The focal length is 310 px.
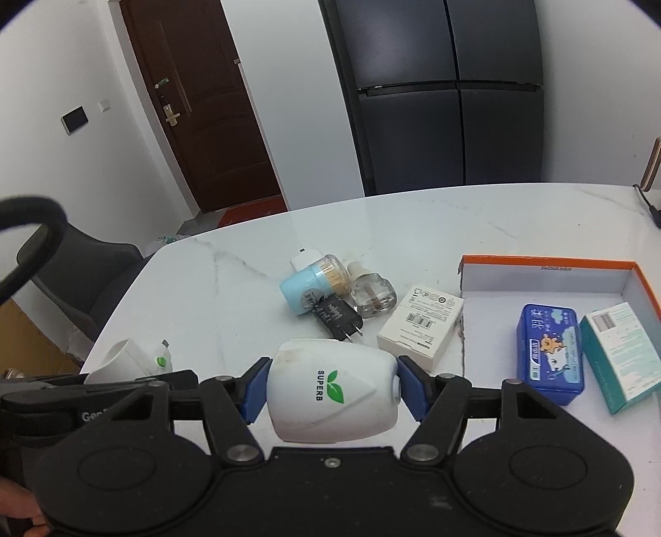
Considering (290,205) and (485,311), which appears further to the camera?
(290,205)

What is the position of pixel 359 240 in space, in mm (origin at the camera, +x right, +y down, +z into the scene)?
(38, -73, 434)

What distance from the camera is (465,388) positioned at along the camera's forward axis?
0.085 metres

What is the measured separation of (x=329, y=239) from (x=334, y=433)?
362 millimetres

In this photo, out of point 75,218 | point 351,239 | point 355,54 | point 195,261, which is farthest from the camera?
point 75,218

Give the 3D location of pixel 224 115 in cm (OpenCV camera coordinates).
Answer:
(-75.6, -122.8, 181.2)

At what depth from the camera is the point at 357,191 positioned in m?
1.271

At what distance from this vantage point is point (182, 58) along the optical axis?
1.485m

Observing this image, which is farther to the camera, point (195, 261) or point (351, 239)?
point (195, 261)

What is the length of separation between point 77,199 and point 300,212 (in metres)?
1.568

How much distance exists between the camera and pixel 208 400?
0.079m

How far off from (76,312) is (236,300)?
0.877 metres

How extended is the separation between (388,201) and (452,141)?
2.781 feet

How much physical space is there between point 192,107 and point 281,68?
128.4 centimetres

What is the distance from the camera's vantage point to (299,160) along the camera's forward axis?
1.175 metres

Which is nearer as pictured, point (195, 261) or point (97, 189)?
point (195, 261)

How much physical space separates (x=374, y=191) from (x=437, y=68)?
61.5 cm

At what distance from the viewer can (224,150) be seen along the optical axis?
2.003 meters

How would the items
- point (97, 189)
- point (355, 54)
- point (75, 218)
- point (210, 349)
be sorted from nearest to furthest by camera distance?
point (210, 349) → point (355, 54) → point (75, 218) → point (97, 189)

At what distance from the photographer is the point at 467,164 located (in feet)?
3.777

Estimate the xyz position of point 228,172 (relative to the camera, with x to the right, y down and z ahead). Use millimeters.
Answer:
(-794, -902, 2141)

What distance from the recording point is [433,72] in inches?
35.62

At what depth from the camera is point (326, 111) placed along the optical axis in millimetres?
1030
